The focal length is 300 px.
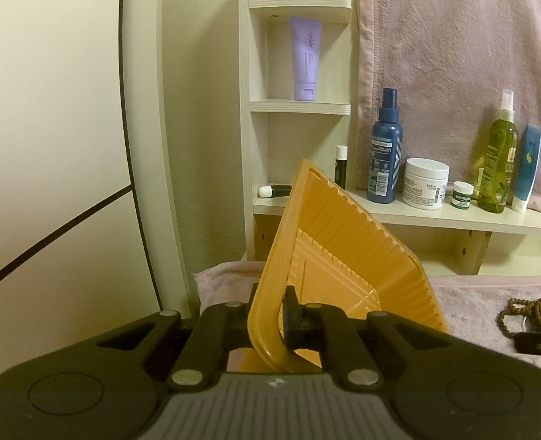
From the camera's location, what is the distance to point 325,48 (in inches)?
13.98

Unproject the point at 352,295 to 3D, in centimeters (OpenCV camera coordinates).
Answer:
(8.9, 8.2, 30.7)

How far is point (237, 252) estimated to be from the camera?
53.2 centimetres

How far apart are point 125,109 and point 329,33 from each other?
0.321 metres

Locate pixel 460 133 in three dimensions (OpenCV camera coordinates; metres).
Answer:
(0.269, -0.124, 0.347)

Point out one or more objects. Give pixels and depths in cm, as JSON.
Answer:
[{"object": "small green-label jar", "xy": [462, 195], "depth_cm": 34.8}, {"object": "white cream jar", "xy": [426, 183], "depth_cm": 33.9}, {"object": "low cream shelf", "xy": [424, 215], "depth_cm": 34.0}, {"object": "orange plastic tray", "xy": [336, 245], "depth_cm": 33.5}, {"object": "blue spray bottle", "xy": [386, 149], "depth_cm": 34.2}, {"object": "blue tube", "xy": [527, 167], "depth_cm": 31.8}]

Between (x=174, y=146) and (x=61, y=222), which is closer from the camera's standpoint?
(x=61, y=222)

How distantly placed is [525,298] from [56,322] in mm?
636

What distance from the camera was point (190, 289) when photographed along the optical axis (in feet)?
1.816

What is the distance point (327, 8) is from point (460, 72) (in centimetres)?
20.5

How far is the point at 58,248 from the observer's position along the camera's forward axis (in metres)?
0.301

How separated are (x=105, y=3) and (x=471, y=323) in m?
0.648

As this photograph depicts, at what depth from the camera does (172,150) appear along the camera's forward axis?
0.460 meters

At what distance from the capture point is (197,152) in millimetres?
460

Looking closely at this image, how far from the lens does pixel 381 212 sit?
13.98 inches

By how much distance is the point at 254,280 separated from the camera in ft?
1.216

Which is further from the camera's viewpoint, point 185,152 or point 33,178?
point 185,152

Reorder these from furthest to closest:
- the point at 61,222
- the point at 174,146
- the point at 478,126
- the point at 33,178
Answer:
the point at 174,146, the point at 478,126, the point at 61,222, the point at 33,178
